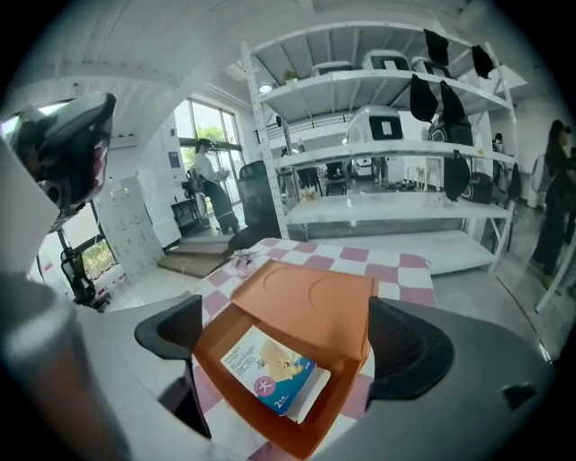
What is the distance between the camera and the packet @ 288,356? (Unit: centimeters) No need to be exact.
16 cm, roughly.

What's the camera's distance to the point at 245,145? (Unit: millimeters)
4893 mm from the camera.

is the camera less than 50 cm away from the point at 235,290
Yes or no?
yes

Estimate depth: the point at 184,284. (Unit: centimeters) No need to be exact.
The camera is 151 cm from the point at 184,284.

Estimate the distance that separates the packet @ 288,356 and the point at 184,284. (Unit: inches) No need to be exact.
Roughly 78 in in a straight line.

